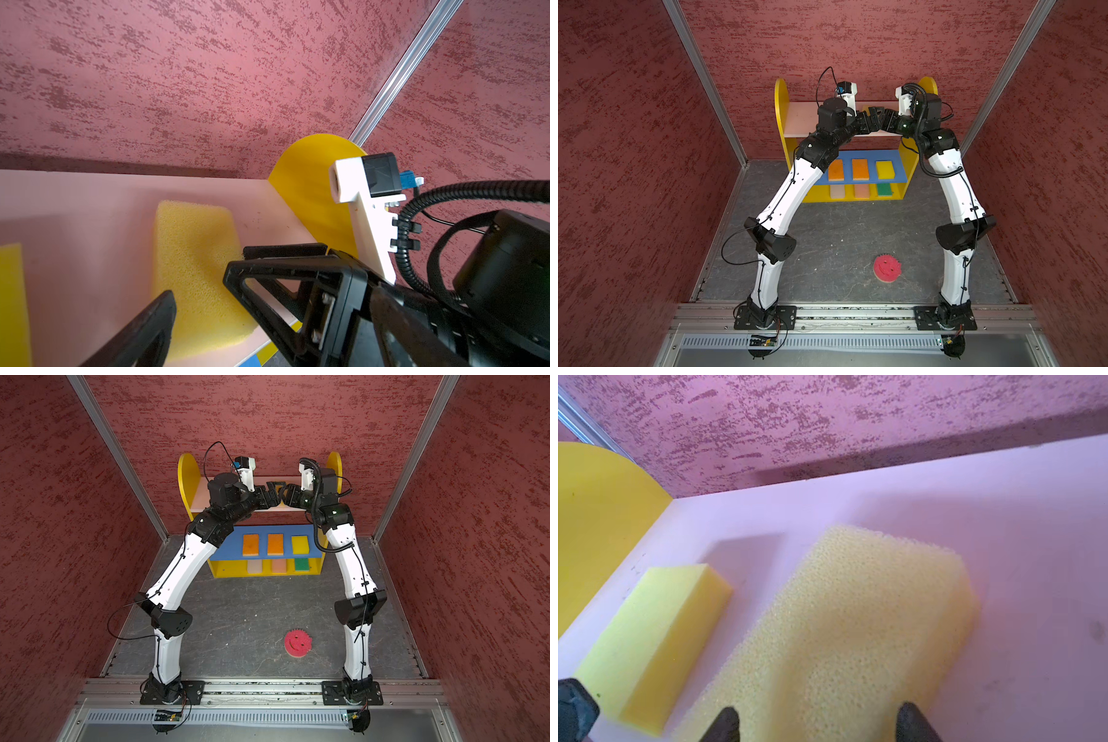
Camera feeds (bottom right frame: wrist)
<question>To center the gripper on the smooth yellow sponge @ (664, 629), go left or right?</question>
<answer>left</answer>
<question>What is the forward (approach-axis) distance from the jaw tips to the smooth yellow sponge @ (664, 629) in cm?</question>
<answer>approximately 7.9 centimeters</answer>
